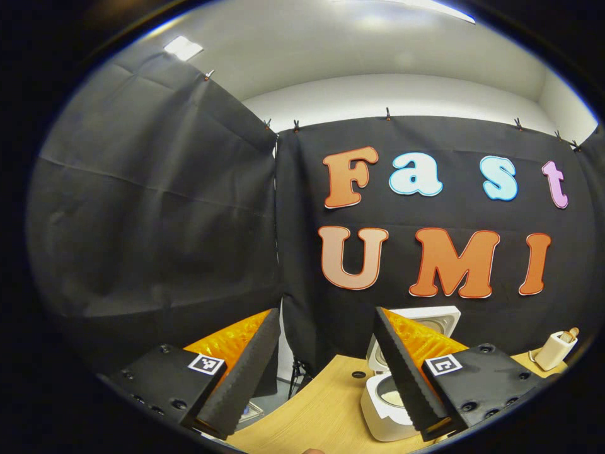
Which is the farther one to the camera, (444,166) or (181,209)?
(444,166)

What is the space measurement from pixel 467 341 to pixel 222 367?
905 millimetres

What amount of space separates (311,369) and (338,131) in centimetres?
152.9

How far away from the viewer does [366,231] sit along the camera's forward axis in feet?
2.660

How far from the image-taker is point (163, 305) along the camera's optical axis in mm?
434

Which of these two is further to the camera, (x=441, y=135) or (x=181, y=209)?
(x=441, y=135)

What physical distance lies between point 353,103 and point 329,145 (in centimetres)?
36.5

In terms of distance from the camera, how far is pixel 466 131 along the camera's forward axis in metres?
0.622

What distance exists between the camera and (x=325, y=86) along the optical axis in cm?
105.1

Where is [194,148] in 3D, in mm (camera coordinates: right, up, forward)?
(-382, 304, 578)

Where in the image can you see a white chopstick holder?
[554, 350]

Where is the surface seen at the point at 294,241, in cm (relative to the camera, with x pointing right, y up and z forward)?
(-4.0, -8.0, 99.7)

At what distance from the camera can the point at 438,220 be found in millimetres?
663

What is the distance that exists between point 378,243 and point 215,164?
2.394 ft

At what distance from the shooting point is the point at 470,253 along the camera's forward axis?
567 mm

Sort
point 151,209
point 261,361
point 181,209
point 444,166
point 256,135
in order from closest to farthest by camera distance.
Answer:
point 261,361, point 151,209, point 181,209, point 444,166, point 256,135

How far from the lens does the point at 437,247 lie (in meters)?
0.646

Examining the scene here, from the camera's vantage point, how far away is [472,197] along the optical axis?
1.956 ft
